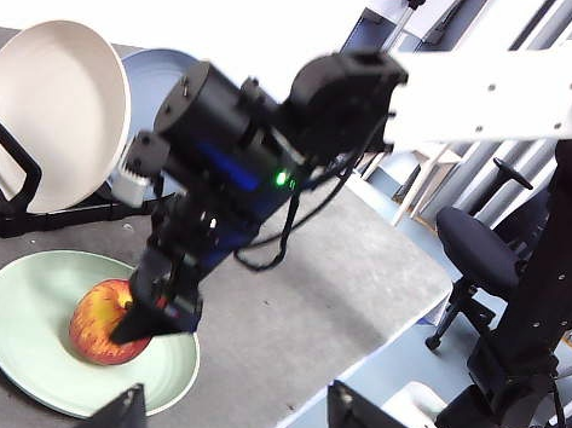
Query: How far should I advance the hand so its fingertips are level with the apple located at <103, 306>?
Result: Approx. 12.0 inches.
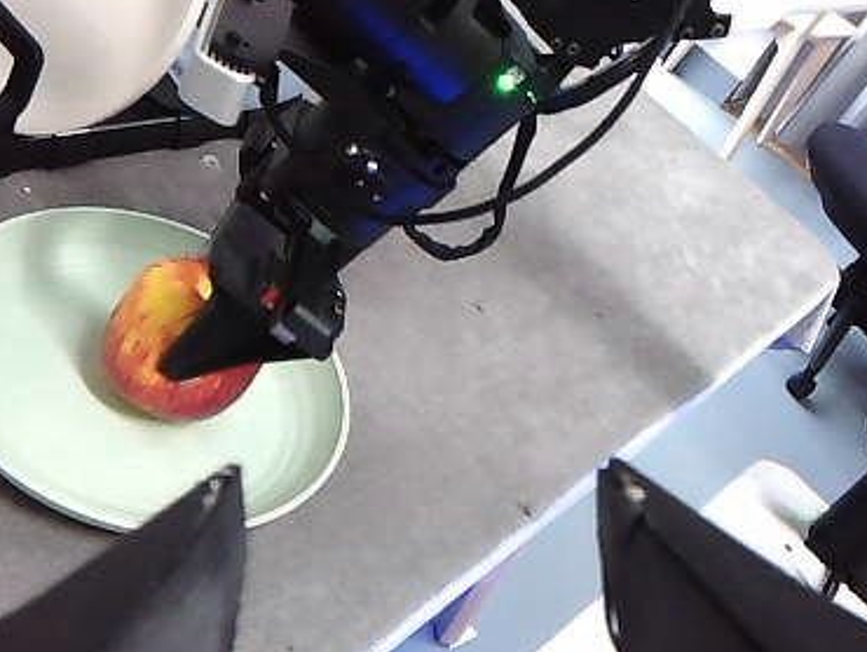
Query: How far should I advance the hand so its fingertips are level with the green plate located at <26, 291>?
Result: Approx. 14.3 inches.
